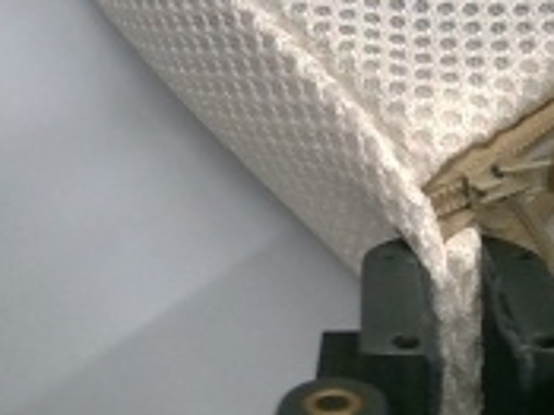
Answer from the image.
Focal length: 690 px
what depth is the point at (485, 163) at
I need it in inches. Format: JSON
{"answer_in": 3.5}
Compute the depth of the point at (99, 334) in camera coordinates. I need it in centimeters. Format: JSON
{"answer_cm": 12.9}
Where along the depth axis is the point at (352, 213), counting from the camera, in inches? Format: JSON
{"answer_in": 4.0}
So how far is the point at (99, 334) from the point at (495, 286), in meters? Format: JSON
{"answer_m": 0.077}
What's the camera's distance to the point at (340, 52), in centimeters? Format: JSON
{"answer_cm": 9.8}
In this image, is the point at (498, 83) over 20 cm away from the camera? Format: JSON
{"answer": false}
